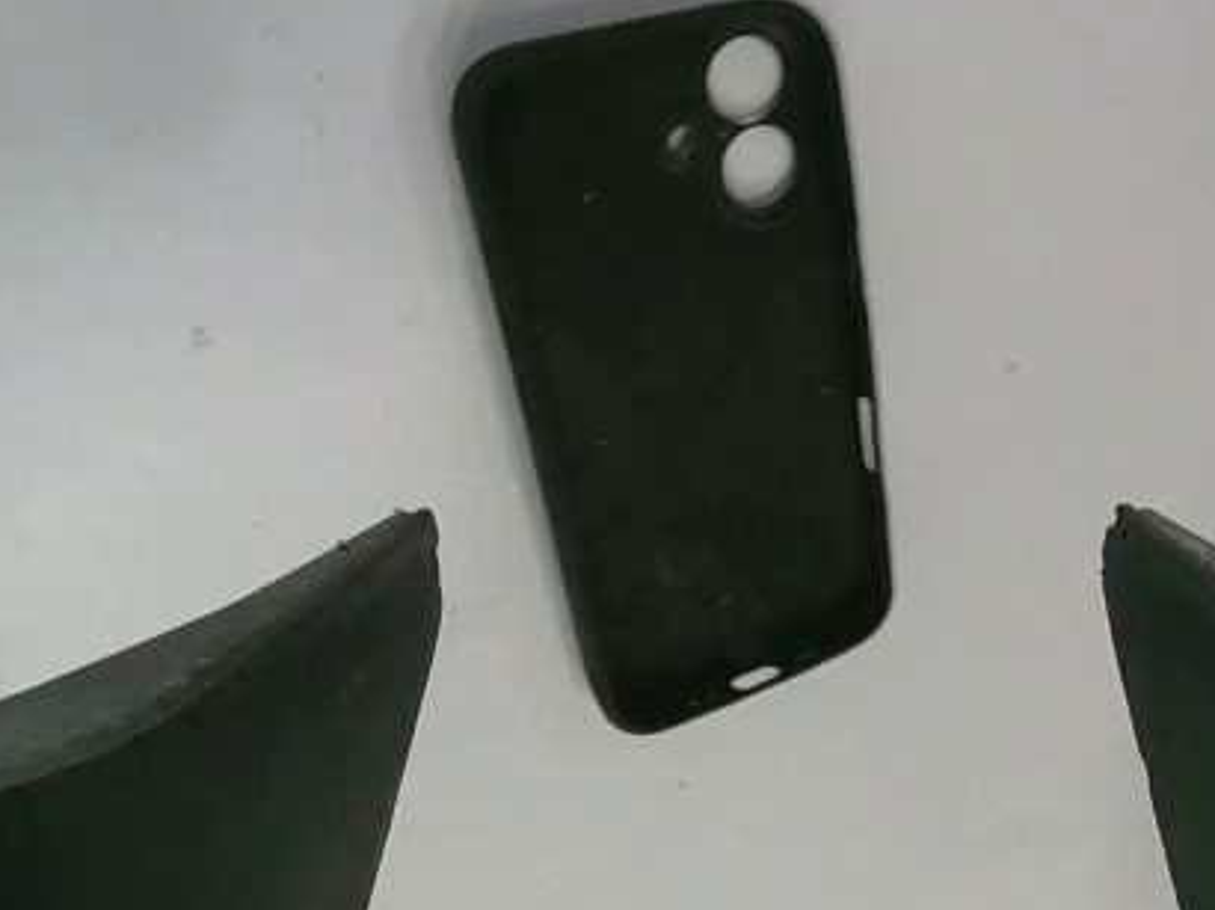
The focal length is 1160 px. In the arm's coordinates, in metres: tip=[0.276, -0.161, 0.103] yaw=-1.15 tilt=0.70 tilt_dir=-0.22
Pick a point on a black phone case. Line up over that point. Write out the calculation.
Black phone case: pixel (674, 363)
Spot straight below the gripper: (554, 353)
Offset right in the image ≈ 0.025 m
Offset up in the image ≈ -0.006 m
Image right, in the arm's axes = (cos(yaw), sin(yaw)) = (cos(-1.15), sin(-1.15)) = (0.408, -0.913)
Image up, in the arm's axes = (-sin(yaw), cos(yaw)) = (0.913, 0.408)
Move = offset right · image right + offset up · image up = 0.025 · (0.408, -0.913) + (-0.006) · (0.913, 0.408) = (0.005, -0.025) m
New position = tip + move = (0.276, -0.161) + (0.005, -0.025) = (0.281, -0.186) m
Distance to move = √(0.005² + (-0.025)²) = 0.025 m
Lined up before moving (within 0.02 m)? 0.025 ≥ 0.02, so no
